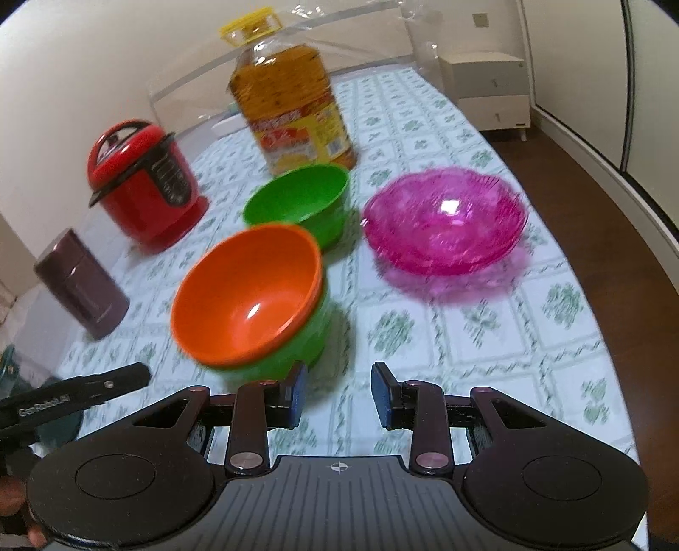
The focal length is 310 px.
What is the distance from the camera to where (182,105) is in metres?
1.559

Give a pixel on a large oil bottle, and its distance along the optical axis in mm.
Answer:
[293, 98], 442 mm

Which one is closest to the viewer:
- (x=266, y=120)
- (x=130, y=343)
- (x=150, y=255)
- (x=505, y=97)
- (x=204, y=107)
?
(x=130, y=343)

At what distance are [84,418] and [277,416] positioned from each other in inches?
18.90

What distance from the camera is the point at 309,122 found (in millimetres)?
473

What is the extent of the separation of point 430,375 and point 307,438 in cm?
11.8

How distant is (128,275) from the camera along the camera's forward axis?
588 mm

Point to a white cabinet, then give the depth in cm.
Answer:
(487, 88), 119.9 cm

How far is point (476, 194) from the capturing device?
1.160ft

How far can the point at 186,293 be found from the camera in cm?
29.0

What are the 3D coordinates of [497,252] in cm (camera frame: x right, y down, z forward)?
(15.0, -3.8, 27.0)

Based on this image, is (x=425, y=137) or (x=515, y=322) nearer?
(x=515, y=322)

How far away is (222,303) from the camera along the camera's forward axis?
1.065 ft

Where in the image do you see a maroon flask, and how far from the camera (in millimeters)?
[80, 284], 414 millimeters

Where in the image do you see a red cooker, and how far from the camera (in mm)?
[144, 186], 507 mm

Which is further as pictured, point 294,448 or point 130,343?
point 130,343

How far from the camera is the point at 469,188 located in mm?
361

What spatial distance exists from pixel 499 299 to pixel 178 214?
1.963 ft

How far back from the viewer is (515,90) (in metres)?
1.173

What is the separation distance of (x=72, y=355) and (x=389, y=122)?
33.88 inches

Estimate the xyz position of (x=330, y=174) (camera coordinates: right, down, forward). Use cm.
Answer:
(-0.9, -16.8, 42.8)
